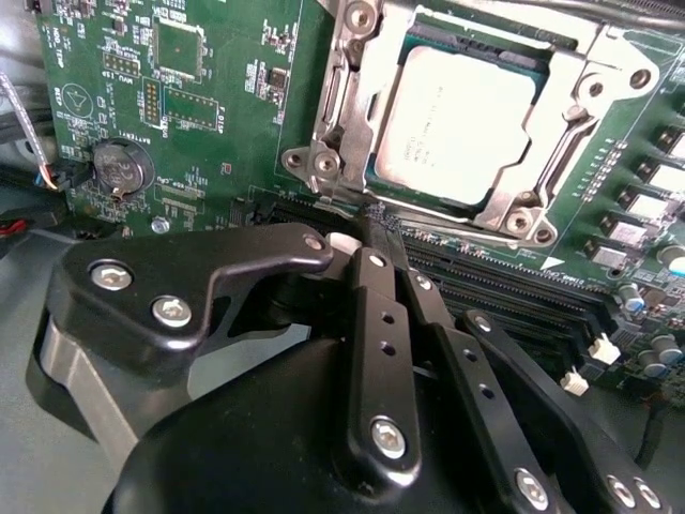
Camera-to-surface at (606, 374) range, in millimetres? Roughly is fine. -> 186 millimetres
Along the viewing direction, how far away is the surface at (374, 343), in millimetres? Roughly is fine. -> 83 millimetres
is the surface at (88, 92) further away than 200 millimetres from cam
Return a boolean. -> false
